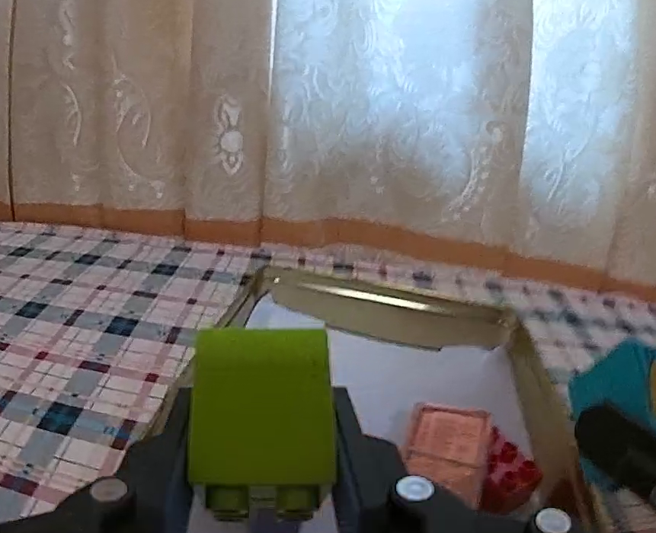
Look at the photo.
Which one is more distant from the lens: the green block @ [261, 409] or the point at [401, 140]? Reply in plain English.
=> The point at [401, 140].
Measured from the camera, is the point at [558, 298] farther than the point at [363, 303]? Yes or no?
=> yes
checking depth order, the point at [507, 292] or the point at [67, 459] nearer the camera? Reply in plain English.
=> the point at [67, 459]
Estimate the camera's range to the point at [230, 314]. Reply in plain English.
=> About 11.0 inches.
